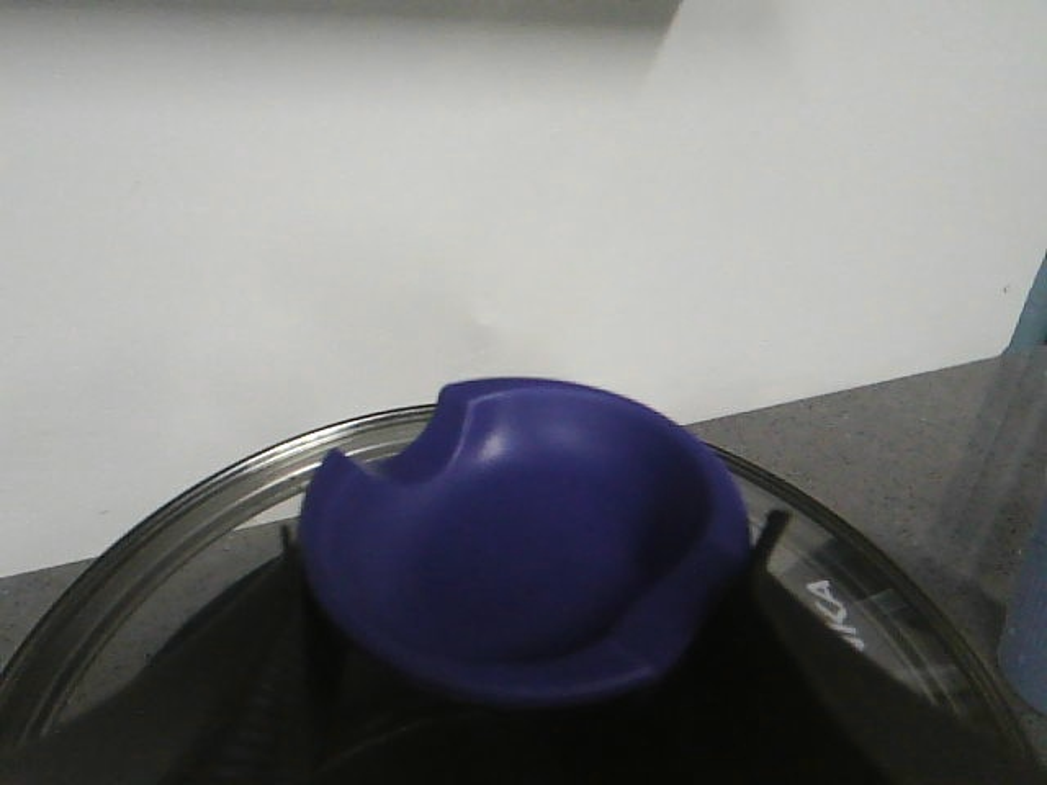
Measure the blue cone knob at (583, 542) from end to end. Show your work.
Actual span ~ 5.9 cm
Opposite edges: (301, 542), (748, 542)
Span in pixels = 748 - 301 = 447 px
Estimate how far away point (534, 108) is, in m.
0.40
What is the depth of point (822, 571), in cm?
20.2
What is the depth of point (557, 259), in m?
0.45
